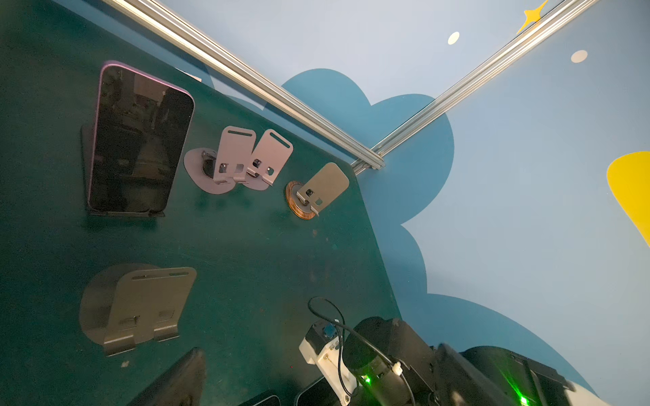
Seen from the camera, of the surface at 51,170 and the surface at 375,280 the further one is the surface at 375,280.
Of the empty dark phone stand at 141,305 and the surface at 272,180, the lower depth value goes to the empty dark phone stand at 141,305.
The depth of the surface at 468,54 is 22 in.
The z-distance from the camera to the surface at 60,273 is 9 in.
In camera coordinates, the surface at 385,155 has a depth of 31 in.
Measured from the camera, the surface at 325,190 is 18 in away.
